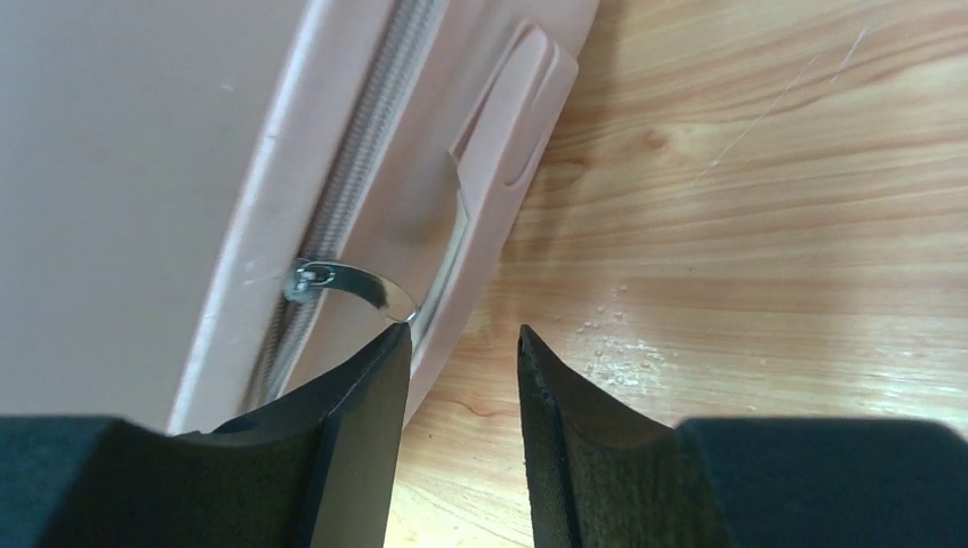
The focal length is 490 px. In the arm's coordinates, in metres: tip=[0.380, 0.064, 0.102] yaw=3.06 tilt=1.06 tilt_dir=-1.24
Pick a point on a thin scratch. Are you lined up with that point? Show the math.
Thin scratch: at (767, 113)
Going straight down, the gripper lands at: (574, 325)
Offset right in the picture ≈ 0.077 m
Offset up in the picture ≈ 0.077 m
Picture right, in the arm's axes = (cos(yaw), sin(yaw)) = (cos(3.06), sin(3.06)) = (-0.997, 0.082)
Picture up, in the arm's axes = (-sin(yaw), cos(yaw)) = (-0.082, -0.997)
Move = offset right × picture right + offset up × picture up = 0.077 × (-0.997, 0.082) + 0.077 × (-0.082, -0.997) = (-0.083, -0.070) m
Goal = tip + move = (0.380, 0.064) + (-0.083, -0.070) = (0.297, -0.006) m
Length of the move = √((-0.083)² + (-0.070)²) = 0.109 m
Lined up (within 0.02 m)? 0.109 ≥ 0.02, so no
